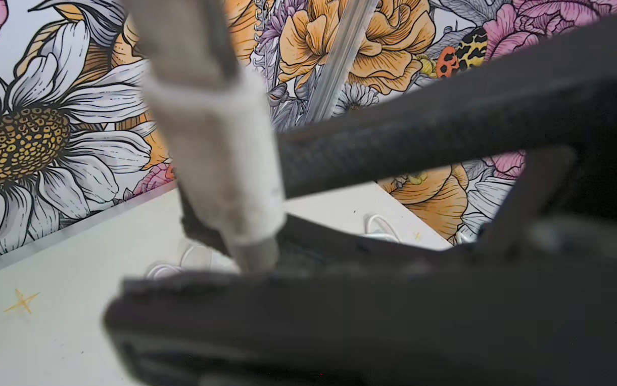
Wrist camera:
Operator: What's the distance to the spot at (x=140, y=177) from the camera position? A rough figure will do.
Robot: About 50 centimeters
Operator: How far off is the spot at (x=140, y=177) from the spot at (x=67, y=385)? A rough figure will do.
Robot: About 28 centimeters
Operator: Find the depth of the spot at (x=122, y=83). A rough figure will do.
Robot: About 39 centimeters
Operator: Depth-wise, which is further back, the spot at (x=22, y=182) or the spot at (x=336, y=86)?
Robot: The spot at (x=336, y=86)
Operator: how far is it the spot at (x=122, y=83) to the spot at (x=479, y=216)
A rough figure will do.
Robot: About 63 centimeters
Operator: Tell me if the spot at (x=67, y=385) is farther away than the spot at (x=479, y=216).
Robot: No
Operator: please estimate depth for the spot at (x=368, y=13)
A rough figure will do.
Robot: About 66 centimeters
